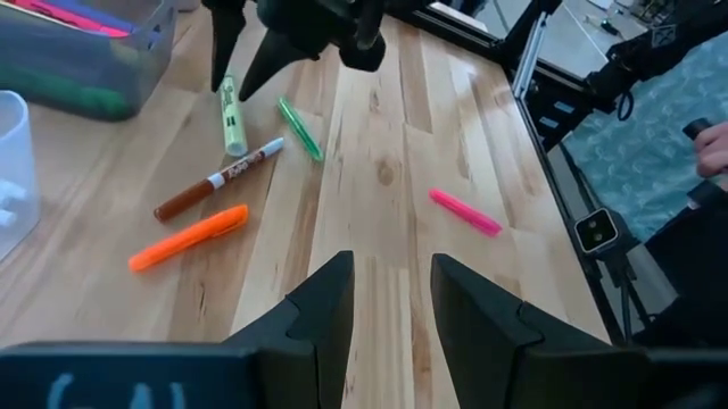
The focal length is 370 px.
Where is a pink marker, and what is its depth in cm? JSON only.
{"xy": [484, 223], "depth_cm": 39.5}
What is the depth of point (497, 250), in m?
0.385
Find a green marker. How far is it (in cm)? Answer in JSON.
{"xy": [289, 113], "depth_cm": 38.3}
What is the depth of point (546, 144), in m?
0.851
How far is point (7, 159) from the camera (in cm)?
18.8
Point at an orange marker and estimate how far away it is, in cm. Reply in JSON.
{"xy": [229, 219], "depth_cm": 27.5}
